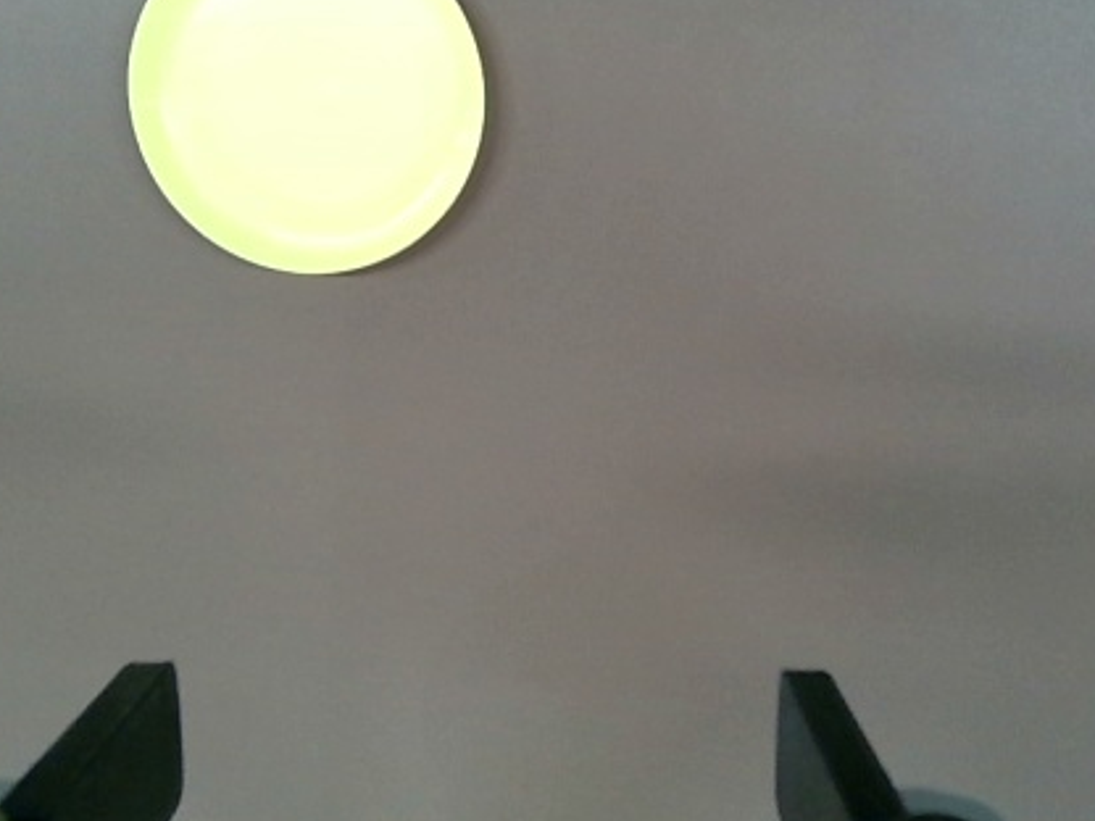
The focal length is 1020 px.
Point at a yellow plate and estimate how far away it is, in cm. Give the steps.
Pixel: (306, 93)
Opposite edges: (127, 93), (485, 93)
Size in the image = 485 − 127 = 358 px
True size ≈ 18.6 cm
Depth = focal length × true size ÷ size in the image = 1020 × 18.6 ÷ 358 = 53.0 cm
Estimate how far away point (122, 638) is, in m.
0.615
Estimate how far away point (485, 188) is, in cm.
55.4
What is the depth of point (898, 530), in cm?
59.7
